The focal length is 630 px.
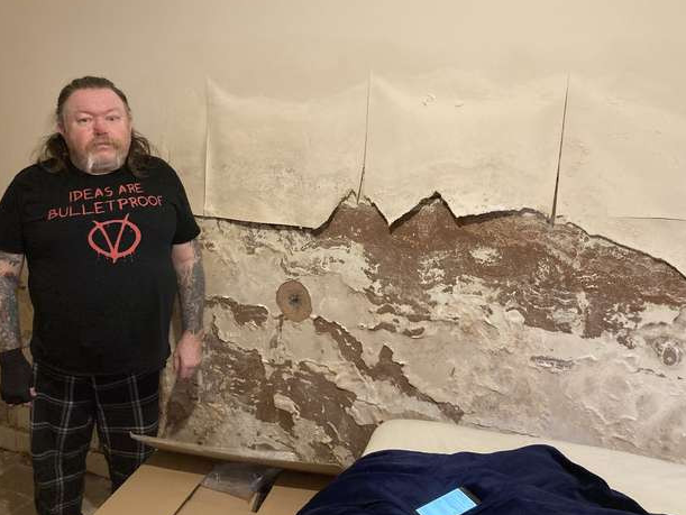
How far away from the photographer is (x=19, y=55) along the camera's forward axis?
2039 millimetres

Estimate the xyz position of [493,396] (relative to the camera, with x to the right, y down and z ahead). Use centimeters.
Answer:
(41, 38, 173)

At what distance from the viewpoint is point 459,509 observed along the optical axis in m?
1.21

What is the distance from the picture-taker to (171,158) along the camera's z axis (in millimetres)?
1932

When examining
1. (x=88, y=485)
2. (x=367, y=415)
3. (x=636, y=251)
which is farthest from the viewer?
(x=88, y=485)

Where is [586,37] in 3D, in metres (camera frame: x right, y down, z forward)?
(0.59, -0.53, 1.50)

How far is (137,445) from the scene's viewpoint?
6.01 feet

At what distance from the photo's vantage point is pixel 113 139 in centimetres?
168

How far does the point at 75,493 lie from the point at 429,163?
1.40 m

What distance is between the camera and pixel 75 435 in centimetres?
182

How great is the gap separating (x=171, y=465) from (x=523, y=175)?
1205 millimetres

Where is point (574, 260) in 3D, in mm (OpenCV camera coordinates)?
(591, 8, 1607)

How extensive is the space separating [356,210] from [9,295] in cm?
98

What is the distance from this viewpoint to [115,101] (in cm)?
170

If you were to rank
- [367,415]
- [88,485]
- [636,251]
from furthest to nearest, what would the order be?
[88,485]
[367,415]
[636,251]

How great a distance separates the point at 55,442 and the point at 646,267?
1672mm

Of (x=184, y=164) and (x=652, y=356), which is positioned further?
(x=184, y=164)

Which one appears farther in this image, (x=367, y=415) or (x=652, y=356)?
(x=367, y=415)

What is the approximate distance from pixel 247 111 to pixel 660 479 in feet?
4.64

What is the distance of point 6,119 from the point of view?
2094 millimetres

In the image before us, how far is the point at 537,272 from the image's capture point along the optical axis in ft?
5.39

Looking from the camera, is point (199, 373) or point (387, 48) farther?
point (199, 373)

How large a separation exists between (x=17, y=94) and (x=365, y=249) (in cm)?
127
